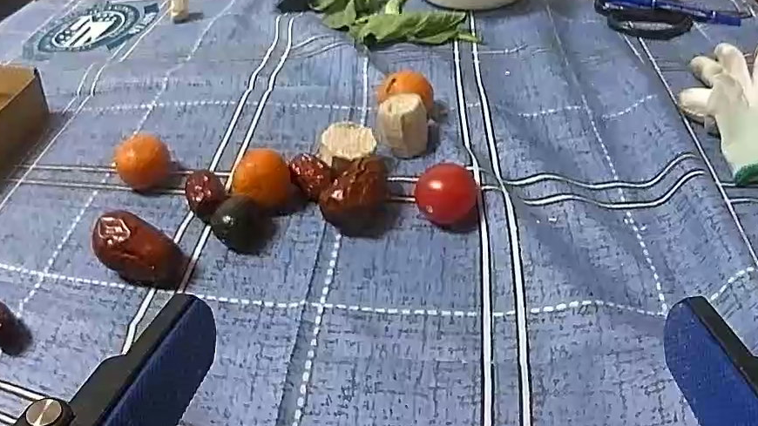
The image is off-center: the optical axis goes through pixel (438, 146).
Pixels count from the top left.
Input: Estimate the camera-relative 3D coordinates of the pale cut chunk. Units: inches. Axes: x right, y up, z forward.
Output: (-0.7, 0.4, 11.4)
Input: Suppose the camera sits at the origin with axes x right, y up, z forward. Where, in inches, is the large red date?
Output: (-5.3, -1.8, 8.3)
Input: Determine the vector, in inches, from the camera's origin to the white glove, with components along x right, y up, z forward.
Output: (8.2, 1.0, 12.1)
